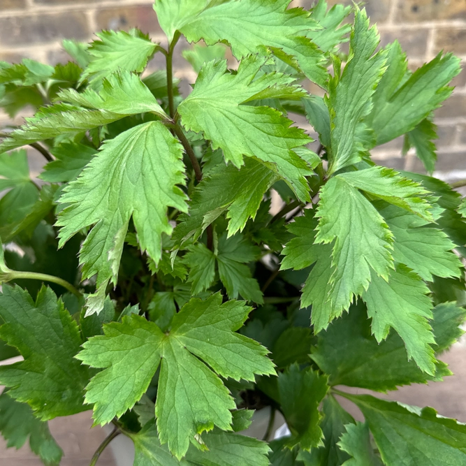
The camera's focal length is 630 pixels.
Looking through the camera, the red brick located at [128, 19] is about one hundred twenty-nine centimetres away.
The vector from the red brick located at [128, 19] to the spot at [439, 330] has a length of ninety-four centimetres.
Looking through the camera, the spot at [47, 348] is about sixty-two centimetres away.
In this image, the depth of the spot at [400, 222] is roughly sixty-three centimetres.
